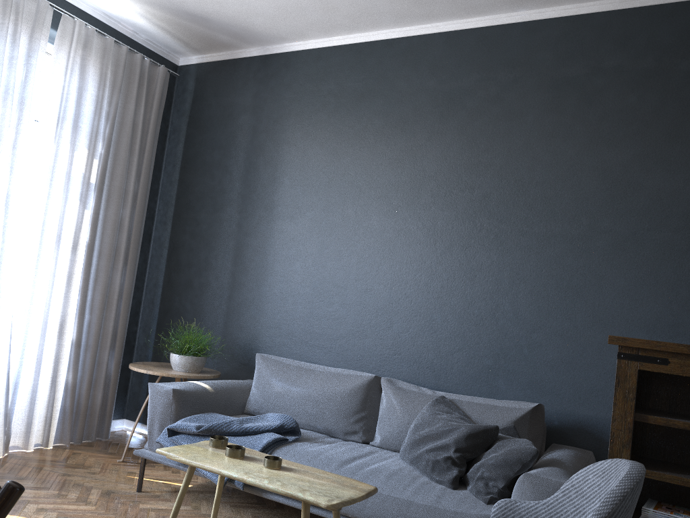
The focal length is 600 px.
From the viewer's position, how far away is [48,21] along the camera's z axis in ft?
12.2

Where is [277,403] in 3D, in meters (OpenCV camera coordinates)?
(-0.40, 0.79, 3.53)

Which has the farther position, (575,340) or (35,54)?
(35,54)

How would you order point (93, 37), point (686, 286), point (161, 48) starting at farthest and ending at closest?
point (161, 48), point (93, 37), point (686, 286)

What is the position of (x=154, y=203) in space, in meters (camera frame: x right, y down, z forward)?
(-1.52, -0.52, 4.78)

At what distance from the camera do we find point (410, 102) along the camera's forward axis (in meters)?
3.81

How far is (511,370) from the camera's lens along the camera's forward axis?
3294 millimetres

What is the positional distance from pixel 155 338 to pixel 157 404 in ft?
4.61

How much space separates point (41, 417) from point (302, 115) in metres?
2.66

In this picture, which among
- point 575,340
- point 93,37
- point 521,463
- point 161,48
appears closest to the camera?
point 521,463

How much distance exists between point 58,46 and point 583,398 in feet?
12.3

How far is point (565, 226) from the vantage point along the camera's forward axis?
3254mm

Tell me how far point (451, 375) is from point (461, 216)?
931mm

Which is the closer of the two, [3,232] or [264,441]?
[264,441]

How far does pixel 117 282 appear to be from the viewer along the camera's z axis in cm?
425

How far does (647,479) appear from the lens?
288 centimetres

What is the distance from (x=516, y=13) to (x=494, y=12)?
13 cm

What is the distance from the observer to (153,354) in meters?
4.62

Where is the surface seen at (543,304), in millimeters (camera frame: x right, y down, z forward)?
(1081, 196, 3256)

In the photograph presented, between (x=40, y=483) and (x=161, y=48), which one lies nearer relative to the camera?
(x=40, y=483)

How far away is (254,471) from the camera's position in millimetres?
2031

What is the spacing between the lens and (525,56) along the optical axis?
137 inches

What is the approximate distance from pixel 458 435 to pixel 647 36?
232 cm
